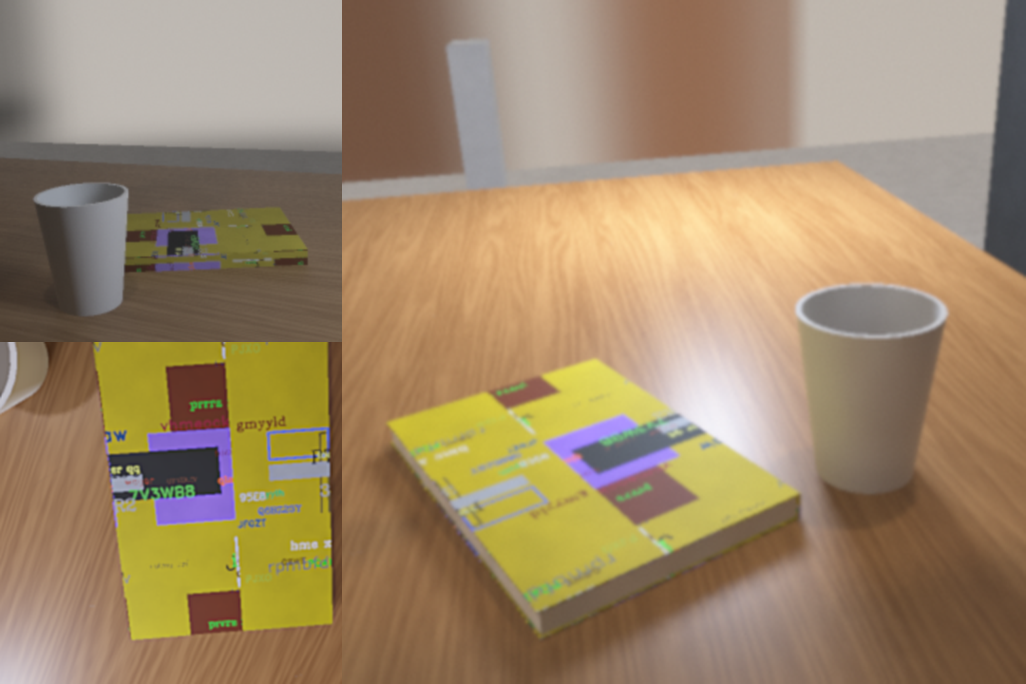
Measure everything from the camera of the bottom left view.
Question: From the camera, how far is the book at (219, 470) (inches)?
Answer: 15.0

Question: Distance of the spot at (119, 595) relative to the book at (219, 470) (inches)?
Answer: 5.1

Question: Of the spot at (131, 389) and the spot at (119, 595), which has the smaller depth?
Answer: spot at (131, 389)

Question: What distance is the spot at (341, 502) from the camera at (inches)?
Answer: 15.6

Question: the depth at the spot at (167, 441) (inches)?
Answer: 14.9

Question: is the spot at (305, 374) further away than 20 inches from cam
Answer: no

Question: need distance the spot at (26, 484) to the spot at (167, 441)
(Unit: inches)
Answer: 4.4

